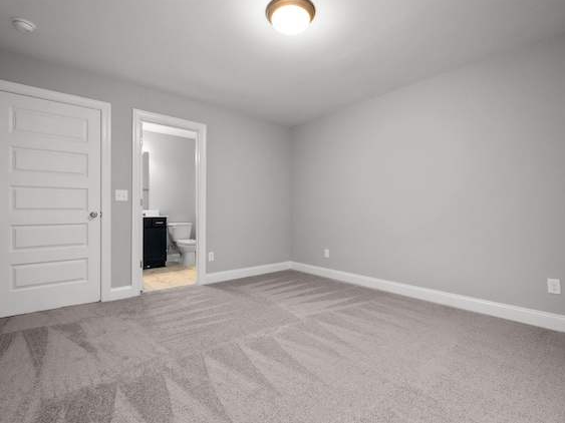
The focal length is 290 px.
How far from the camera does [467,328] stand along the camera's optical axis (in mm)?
2500

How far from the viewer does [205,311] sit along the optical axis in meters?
2.91

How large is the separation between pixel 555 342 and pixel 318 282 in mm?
2440

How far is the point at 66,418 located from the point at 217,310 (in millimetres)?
1610

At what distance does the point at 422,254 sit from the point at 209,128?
317 cm

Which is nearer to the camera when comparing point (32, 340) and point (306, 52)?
point (32, 340)

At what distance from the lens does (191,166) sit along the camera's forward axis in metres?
6.15

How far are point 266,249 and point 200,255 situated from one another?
1.15 metres

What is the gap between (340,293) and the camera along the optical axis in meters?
3.57

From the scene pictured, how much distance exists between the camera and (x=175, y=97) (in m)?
3.74

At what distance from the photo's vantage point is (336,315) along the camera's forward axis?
2.80 meters

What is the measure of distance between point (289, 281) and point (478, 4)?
346 cm

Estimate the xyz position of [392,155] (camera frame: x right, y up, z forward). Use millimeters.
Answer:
(1358, 685, 3624)

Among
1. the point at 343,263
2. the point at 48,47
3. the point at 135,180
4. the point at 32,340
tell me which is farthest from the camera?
the point at 343,263

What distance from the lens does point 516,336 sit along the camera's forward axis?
2.34 metres

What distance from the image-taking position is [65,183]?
2976mm

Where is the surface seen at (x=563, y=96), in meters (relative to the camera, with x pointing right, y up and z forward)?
(2.32, 0.95, 2.44)

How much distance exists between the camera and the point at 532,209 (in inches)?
102

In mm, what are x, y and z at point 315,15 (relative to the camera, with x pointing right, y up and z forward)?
(249, 1475, 2209)

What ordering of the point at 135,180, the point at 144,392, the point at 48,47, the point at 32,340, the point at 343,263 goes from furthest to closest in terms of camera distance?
the point at 343,263 → the point at 135,180 → the point at 48,47 → the point at 32,340 → the point at 144,392

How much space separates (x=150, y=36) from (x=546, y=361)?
380 cm

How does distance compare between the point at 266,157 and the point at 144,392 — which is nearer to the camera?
the point at 144,392

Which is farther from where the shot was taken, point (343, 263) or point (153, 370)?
point (343, 263)
